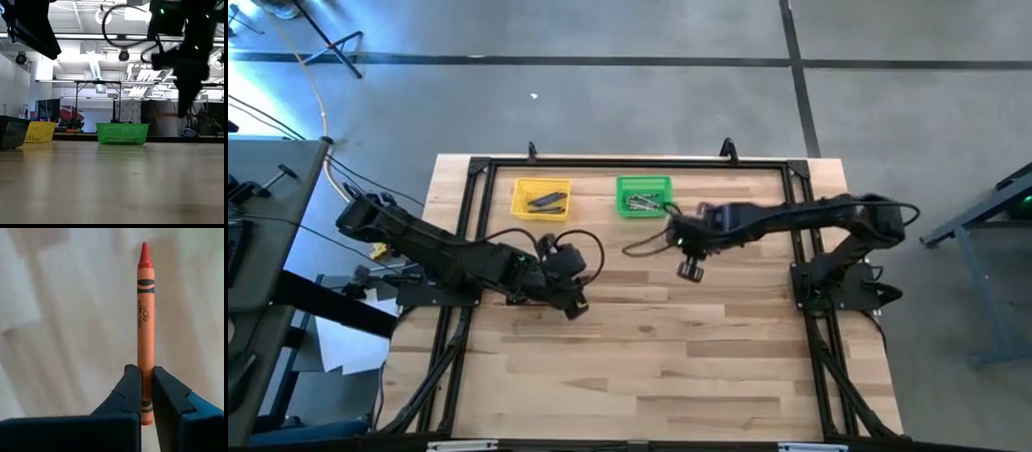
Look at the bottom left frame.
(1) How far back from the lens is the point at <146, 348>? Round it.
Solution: 9 cm.
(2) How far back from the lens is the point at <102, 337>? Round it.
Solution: 17 cm.
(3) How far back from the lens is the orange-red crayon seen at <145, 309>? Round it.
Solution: 9 cm.
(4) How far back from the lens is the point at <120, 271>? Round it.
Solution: 16 cm.
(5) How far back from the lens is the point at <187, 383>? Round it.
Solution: 18 cm.
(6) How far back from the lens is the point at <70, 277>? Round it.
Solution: 16 cm.
